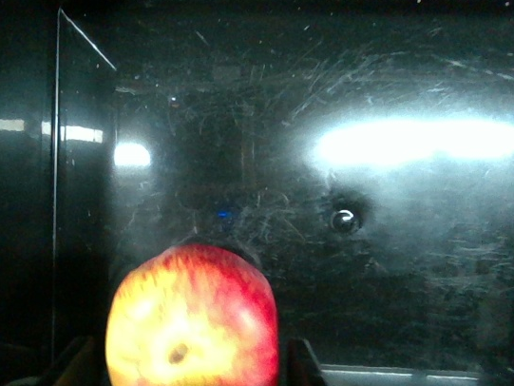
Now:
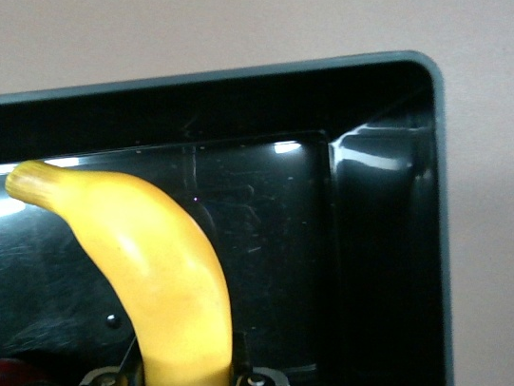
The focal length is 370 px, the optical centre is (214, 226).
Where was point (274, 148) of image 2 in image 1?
out of view
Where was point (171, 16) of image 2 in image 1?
out of view
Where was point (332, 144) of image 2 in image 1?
out of view
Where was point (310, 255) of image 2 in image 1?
out of view
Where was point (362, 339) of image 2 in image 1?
out of view
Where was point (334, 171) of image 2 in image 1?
out of view
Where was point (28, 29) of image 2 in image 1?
out of view
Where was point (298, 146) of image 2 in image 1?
out of view
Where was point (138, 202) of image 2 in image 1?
out of view
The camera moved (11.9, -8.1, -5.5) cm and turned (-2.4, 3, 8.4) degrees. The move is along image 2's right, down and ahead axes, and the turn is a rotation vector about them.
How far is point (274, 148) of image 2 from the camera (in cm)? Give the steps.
Match in image 1: out of view, so can't triangulate
Depth ~ 22.8 cm
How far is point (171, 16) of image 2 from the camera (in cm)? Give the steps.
Match in image 1: out of view, so can't triangulate
Depth ~ 22.4 cm
